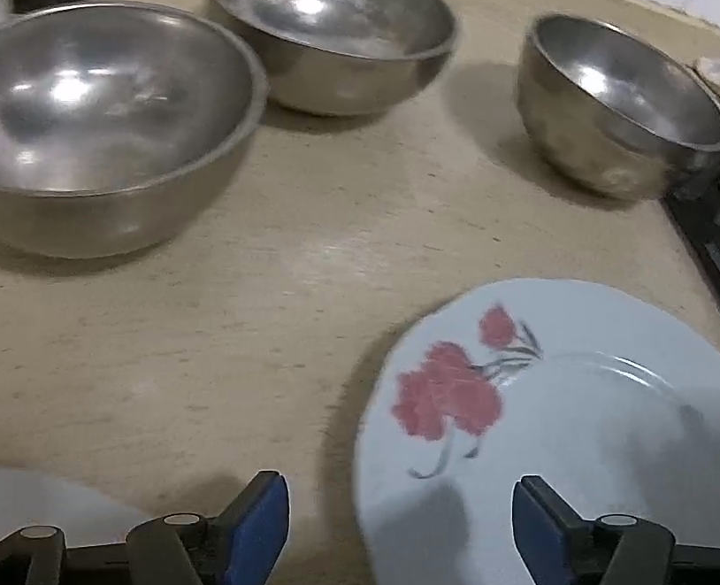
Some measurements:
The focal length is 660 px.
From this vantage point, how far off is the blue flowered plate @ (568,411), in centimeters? Close to 21.3 centimeters.
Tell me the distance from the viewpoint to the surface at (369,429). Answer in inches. 7.2 inches, roughly.
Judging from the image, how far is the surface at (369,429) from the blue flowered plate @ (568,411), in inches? Roughly 3.0 inches.
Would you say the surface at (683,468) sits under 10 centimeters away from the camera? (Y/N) N.
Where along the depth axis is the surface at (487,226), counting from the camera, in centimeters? 28.0 centimeters or so.
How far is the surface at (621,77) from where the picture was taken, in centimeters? Roughly 32.8 centimeters from the viewpoint.
